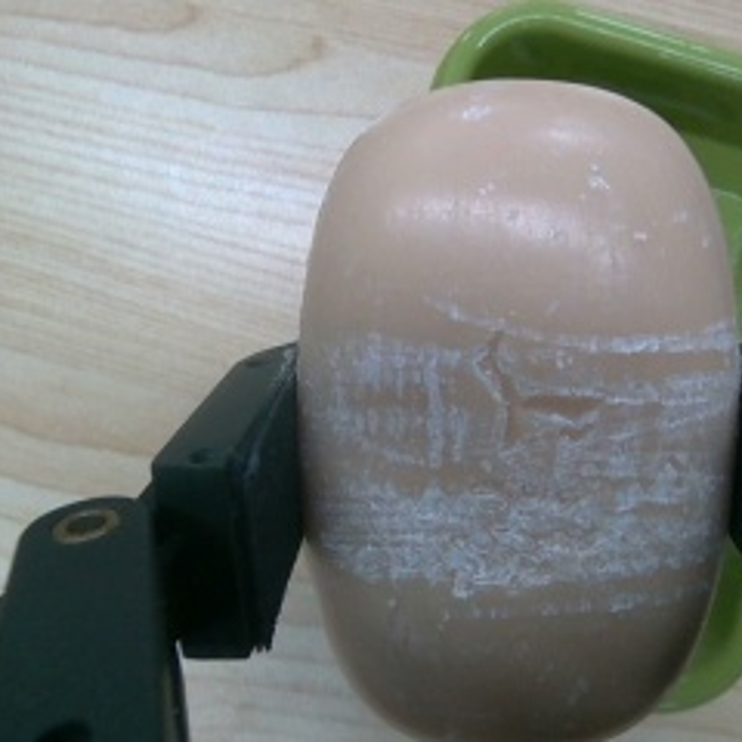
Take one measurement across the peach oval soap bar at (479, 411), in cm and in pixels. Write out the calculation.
True span ≈ 4.8 cm
Edges: (301, 411), (737, 411)
Span in pixels = 737 - 301 = 436 px
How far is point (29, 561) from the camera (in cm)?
5.7
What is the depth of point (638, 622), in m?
0.073
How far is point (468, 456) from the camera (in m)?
0.068
